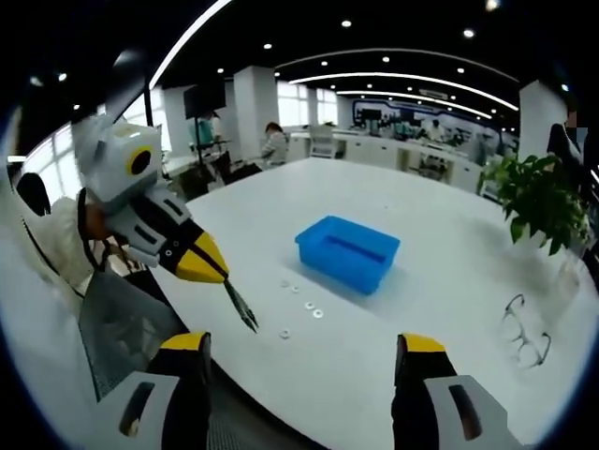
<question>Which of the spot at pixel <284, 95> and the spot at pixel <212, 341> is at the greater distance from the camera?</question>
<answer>spot at pixel <284, 95></answer>
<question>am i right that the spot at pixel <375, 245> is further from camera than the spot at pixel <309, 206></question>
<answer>no</answer>
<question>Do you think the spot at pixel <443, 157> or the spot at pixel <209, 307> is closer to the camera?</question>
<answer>spot at pixel <209, 307></answer>
